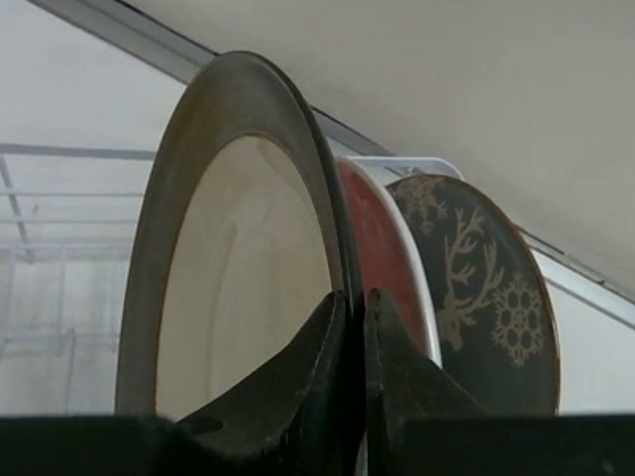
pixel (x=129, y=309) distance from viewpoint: 301 mm.
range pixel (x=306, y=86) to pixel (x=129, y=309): 296 mm.
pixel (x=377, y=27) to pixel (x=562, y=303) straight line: 284 mm.
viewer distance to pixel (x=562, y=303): 536 mm.
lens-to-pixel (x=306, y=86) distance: 537 mm.
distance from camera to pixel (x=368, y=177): 281 mm.
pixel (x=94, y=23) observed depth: 536 mm.
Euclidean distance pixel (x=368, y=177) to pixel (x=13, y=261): 269 mm.
